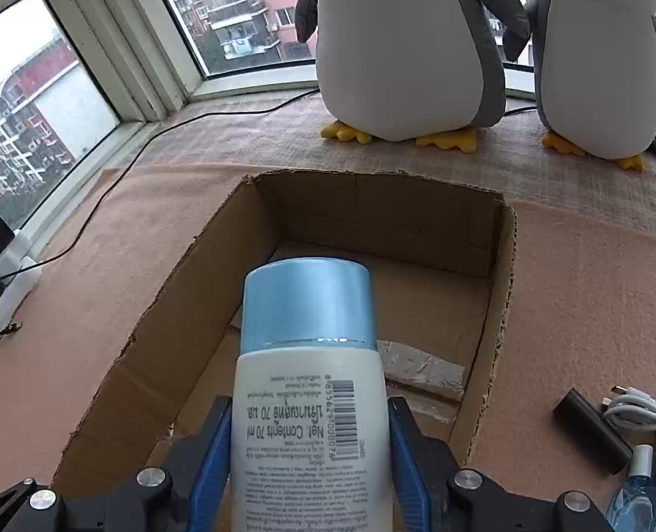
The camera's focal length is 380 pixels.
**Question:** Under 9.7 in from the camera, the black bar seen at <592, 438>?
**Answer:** Yes

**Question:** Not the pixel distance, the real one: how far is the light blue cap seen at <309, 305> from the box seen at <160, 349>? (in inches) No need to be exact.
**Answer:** 5 in

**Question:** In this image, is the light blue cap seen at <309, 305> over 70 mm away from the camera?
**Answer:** Yes

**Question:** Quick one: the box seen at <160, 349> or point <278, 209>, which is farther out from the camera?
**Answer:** Point <278, 209>

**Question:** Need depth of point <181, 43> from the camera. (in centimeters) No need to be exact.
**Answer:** 50 cm

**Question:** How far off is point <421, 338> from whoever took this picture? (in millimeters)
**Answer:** 205 mm

